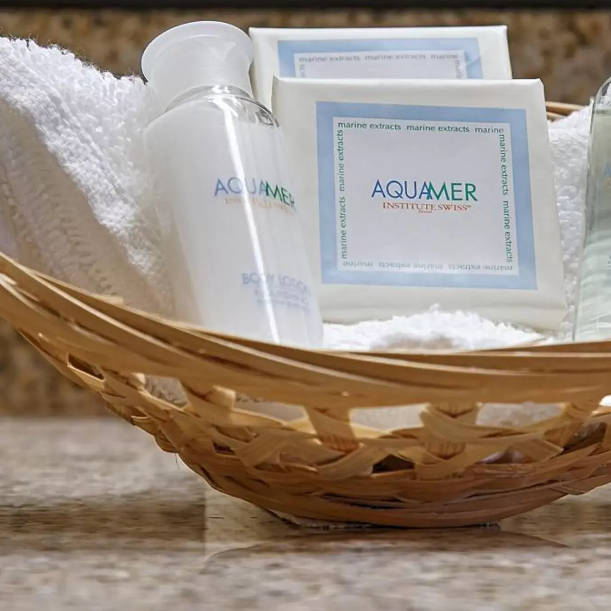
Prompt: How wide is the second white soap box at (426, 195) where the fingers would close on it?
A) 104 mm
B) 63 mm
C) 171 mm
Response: B

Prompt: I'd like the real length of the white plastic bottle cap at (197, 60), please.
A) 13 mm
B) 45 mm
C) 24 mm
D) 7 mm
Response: C

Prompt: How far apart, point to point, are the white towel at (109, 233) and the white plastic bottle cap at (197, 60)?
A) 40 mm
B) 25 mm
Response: A

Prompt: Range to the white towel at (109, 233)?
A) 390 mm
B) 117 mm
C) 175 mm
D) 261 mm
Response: A

